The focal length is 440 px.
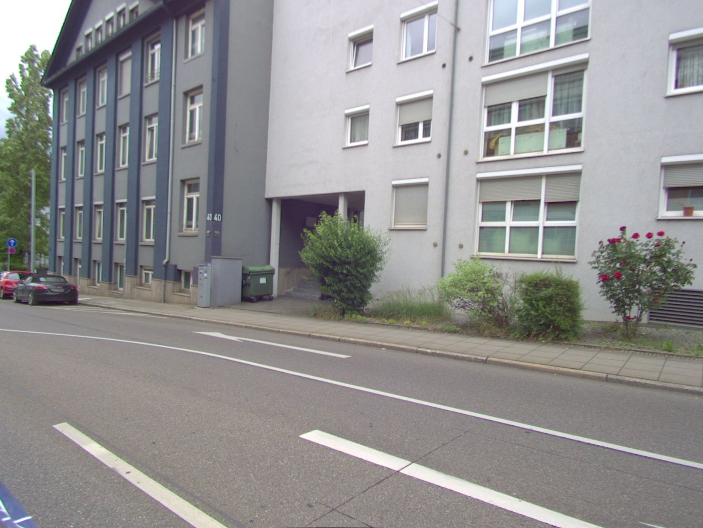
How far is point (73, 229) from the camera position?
26.9 metres

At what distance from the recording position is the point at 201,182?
58.1 feet

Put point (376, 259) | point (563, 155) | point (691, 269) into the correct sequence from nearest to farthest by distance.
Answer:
point (691, 269)
point (563, 155)
point (376, 259)

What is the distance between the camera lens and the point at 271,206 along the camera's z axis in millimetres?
19420

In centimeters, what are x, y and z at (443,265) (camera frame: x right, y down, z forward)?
(281, 3, 1354)

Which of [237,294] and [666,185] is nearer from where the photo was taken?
[666,185]

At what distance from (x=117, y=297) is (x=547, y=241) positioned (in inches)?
798

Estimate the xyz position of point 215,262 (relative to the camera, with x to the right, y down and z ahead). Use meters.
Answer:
(-5.31, -0.07, 16.90)

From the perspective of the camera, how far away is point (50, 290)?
18.5 meters

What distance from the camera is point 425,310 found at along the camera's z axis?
12234mm

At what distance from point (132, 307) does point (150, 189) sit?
5.91m

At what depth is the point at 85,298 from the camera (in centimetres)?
2284

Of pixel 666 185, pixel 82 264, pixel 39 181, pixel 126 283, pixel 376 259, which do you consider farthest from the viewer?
pixel 39 181

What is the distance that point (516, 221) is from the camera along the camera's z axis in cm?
1250

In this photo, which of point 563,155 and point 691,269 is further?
point 563,155

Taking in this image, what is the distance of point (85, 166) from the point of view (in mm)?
25338

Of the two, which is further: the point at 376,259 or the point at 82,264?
the point at 82,264

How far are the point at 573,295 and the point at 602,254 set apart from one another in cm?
256

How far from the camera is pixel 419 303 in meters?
12.2

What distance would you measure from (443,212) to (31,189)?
1501 inches

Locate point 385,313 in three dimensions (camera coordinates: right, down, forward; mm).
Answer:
(981, 1392, 12684)

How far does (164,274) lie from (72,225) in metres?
12.3

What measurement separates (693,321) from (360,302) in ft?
26.0
